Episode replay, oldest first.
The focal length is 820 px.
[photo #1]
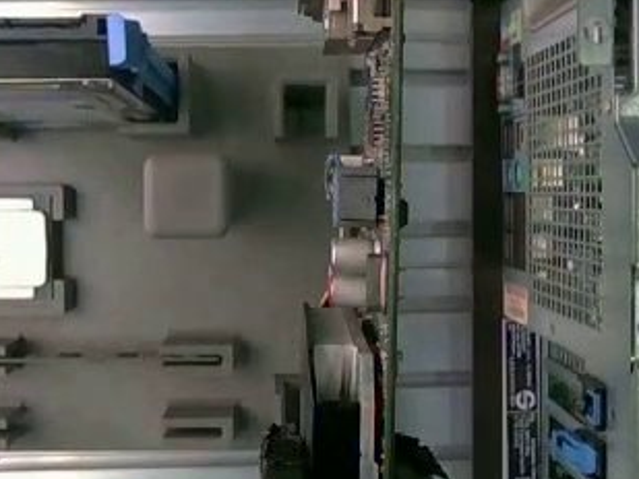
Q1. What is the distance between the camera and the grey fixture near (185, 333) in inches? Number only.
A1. 16.6

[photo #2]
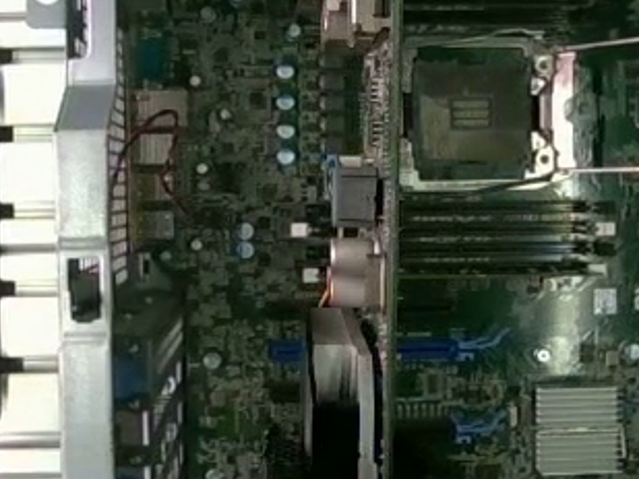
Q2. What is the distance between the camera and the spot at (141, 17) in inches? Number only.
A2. 15.3

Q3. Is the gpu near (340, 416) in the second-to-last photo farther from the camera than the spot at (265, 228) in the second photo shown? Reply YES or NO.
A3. NO

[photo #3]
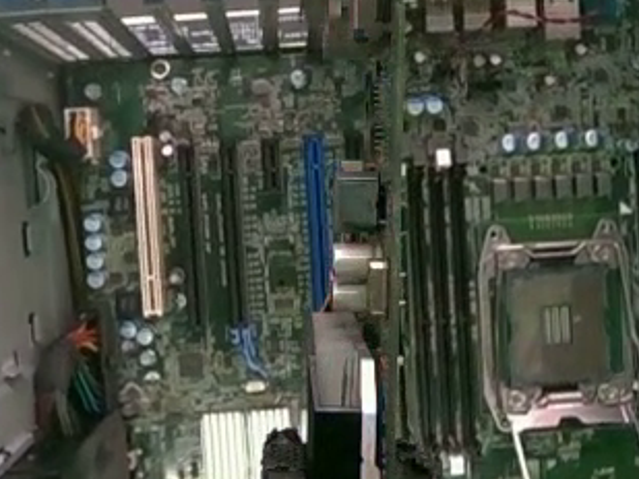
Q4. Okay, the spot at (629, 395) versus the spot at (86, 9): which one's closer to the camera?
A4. spot at (86, 9)

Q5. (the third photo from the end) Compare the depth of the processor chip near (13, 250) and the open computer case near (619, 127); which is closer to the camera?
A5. open computer case

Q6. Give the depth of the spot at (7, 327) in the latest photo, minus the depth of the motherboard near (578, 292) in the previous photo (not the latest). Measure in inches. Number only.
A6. -4.0

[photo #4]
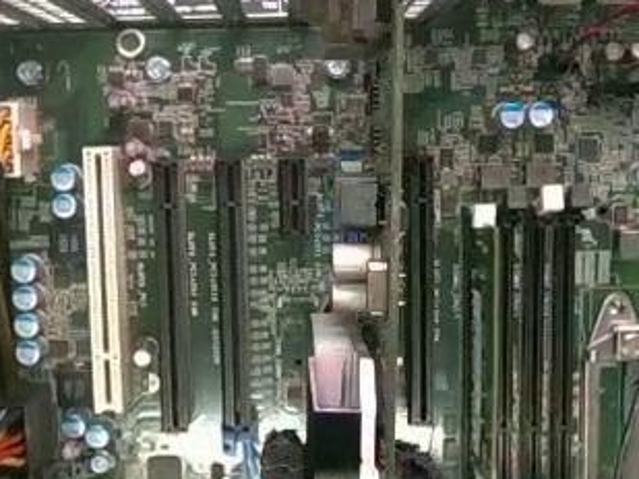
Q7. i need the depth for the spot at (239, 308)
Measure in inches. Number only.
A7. 10.7

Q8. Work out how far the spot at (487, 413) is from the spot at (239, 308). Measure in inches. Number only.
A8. 3.6

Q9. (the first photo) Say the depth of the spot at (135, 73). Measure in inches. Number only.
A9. 11.2

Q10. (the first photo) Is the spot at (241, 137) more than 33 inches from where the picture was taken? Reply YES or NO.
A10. NO

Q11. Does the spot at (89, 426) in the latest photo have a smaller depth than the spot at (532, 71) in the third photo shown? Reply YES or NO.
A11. YES

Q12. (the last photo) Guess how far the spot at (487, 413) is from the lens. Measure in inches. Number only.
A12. 10.9

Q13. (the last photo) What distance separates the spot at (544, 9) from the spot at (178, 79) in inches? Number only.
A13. 4.7

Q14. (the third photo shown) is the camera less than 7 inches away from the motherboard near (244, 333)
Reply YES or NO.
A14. NO

